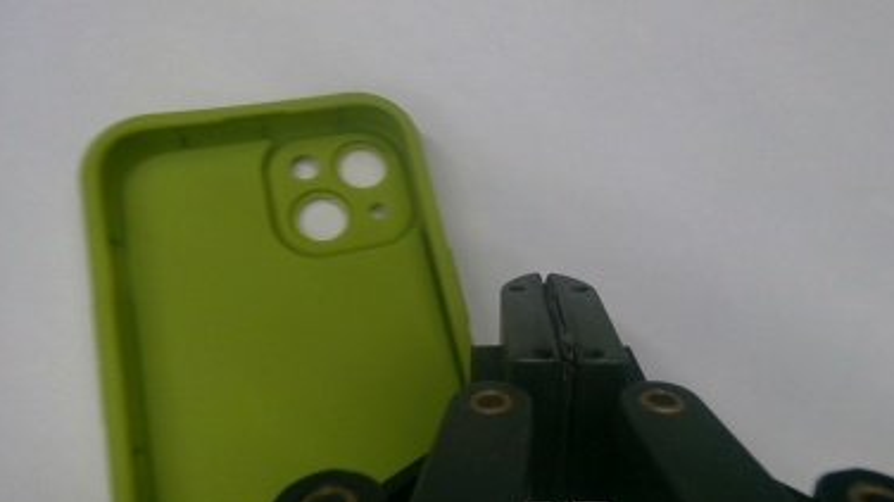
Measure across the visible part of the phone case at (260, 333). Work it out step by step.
True size ≈ 8.0 cm
Edge pixels: (101, 349), (463, 314)
Size in the image = √((463 - 101)² + (349 - 314)²) = 364 px
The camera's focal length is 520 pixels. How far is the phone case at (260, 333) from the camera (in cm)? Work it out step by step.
Depth = focal length × true size / size in the image = 520 × 8.0 / 364 = 11.4 cm
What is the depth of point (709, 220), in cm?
16.1
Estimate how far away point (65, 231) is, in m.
0.12
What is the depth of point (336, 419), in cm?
12.2
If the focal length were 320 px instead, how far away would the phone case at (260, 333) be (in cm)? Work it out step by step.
Depth = focal length × true size / size in the image = 320 × 8.0 / 364 = 7.0 cm
